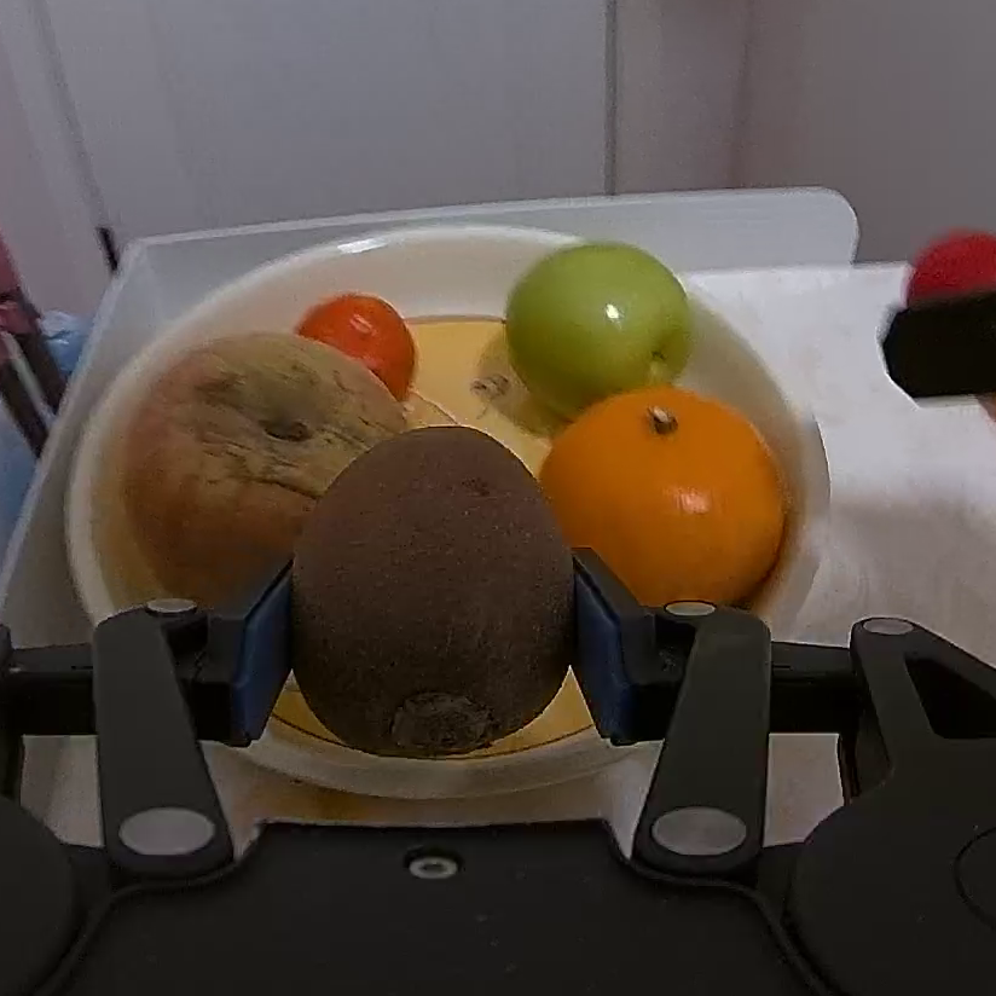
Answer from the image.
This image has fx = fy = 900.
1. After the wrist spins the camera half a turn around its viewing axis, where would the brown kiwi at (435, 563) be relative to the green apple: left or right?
right
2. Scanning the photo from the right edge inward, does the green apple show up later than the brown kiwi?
no
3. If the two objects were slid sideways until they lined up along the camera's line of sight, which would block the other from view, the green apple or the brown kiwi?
the brown kiwi
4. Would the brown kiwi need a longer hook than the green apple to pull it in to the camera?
no
